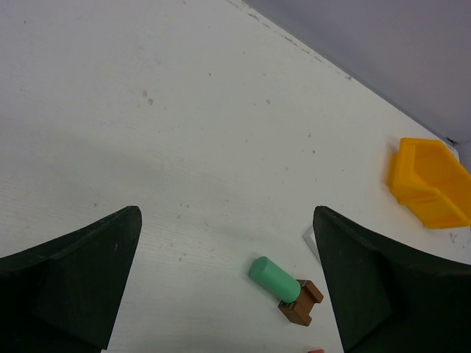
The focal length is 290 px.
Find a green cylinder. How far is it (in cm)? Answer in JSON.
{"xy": [266, 272], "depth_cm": 32.3}
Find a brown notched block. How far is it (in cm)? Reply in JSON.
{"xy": [296, 310], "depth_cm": 33.0}
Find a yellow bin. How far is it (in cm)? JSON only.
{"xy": [422, 185], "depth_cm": 50.1}
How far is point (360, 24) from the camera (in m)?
0.518
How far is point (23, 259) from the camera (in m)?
0.080
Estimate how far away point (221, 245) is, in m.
0.331
